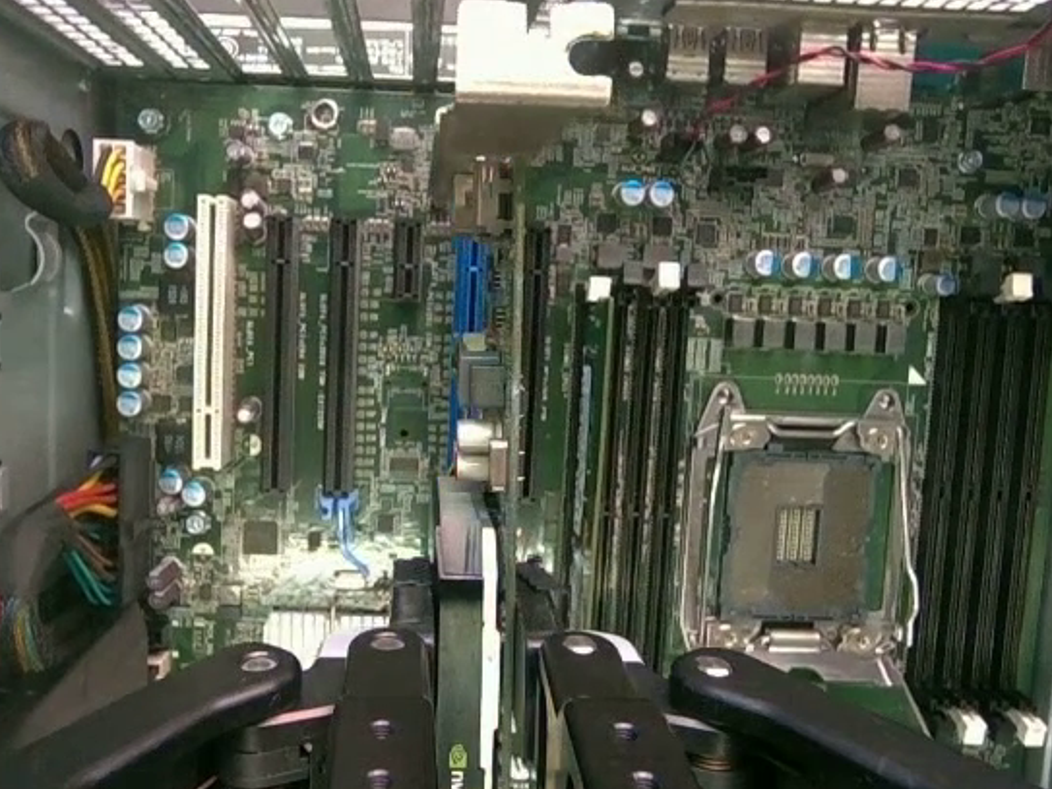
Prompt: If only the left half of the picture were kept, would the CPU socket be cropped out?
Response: yes

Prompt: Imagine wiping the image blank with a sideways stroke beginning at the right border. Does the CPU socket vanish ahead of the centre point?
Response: yes

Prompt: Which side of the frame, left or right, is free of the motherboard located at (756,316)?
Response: left

